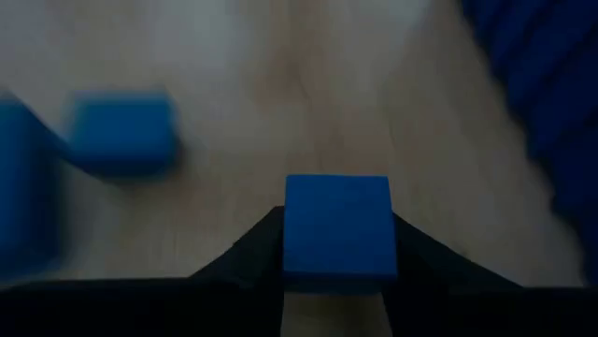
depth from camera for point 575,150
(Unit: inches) 5.4
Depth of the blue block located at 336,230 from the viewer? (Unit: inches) 3.1
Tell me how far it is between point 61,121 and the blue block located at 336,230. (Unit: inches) 5.8
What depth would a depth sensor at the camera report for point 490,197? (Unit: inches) 5.9
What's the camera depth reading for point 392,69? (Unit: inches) 7.6
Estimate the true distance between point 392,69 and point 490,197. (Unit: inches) 3.7
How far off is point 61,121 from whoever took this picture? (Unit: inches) 5.7
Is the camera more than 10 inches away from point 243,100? no
